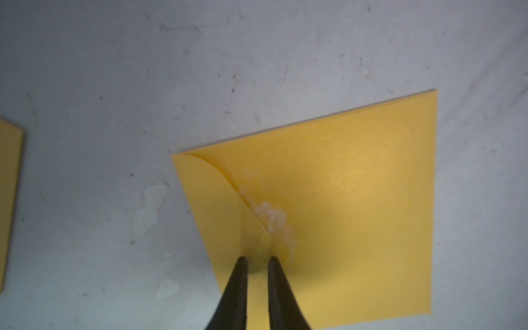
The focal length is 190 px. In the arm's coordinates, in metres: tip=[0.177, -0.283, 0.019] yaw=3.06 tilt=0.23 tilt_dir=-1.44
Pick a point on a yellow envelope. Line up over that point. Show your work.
Yellow envelope: pixel (342, 200)
Spot straight below the gripper: (260, 263)
Error right in the picture ≈ 0.038 m
Error up in the picture ≈ 0.035 m
Picture right, in the arm's axes = (cos(yaw), sin(yaw)) = (cos(3.06), sin(3.06)) = (-0.997, 0.082)
Picture up, in the arm's axes = (-sin(yaw), cos(yaw)) = (-0.082, -0.997)
Move = error right × picture right + error up × picture up = 0.038 × (-0.997, 0.082) + 0.035 × (-0.082, -0.997) = (-0.041, -0.032) m
New position = tip + move = (0.177, -0.283) + (-0.041, -0.032) = (0.136, -0.315) m
Length of the move = √((-0.041)² + (-0.032)²) = 0.052 m
Lined up already (within 0.02 m)? 0.052 ≥ 0.02, so no
